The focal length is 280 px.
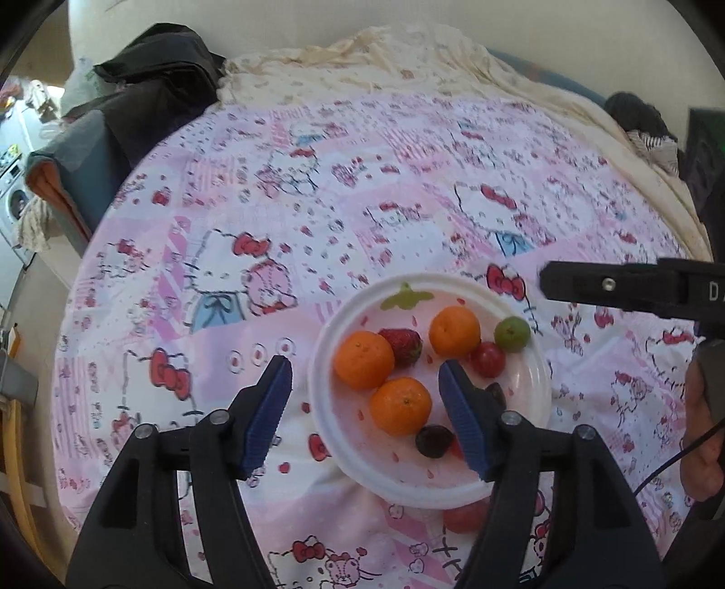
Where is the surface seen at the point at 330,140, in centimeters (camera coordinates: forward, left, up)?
(42.3, 5.7, 25.5)

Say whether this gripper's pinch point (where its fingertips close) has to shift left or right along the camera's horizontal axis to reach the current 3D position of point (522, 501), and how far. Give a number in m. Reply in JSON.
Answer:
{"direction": "right", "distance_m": 0.036}

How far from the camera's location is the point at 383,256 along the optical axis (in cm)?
27.3

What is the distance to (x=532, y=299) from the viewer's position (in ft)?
0.82

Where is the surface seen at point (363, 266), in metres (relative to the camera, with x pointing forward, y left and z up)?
(0.265, 0.001, 0.023)

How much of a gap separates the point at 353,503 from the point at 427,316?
171mm

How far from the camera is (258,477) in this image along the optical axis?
0.512ft

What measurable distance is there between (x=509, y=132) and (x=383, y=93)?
15.12 inches

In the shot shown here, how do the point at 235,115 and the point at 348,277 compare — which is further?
the point at 235,115

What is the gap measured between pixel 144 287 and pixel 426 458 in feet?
0.95

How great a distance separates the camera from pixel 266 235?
0.28m

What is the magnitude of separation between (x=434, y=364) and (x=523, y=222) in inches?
8.98

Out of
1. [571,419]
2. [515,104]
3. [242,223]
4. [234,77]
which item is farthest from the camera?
[234,77]

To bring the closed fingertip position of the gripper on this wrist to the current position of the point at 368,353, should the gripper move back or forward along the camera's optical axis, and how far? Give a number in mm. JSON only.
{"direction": "forward", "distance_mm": 60}

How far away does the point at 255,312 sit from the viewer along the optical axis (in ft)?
0.73

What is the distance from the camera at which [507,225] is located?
12.21 inches

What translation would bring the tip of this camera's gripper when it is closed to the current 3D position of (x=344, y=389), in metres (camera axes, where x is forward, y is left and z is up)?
(0.068, 0.015, -0.039)

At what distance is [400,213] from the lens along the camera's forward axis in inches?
12.60

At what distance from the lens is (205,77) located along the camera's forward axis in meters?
0.63

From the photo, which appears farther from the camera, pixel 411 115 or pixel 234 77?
pixel 234 77

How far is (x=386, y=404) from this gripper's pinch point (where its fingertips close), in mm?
62

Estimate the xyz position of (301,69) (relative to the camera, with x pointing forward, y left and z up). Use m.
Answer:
(0.855, 0.259, 0.907)

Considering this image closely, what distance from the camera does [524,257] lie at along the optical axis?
279mm

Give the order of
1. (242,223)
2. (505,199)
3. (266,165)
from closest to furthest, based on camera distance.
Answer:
(242,223) < (505,199) < (266,165)

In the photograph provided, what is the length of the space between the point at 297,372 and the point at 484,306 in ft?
0.57

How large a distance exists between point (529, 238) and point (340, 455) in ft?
1.02

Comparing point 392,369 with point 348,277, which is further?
point 348,277
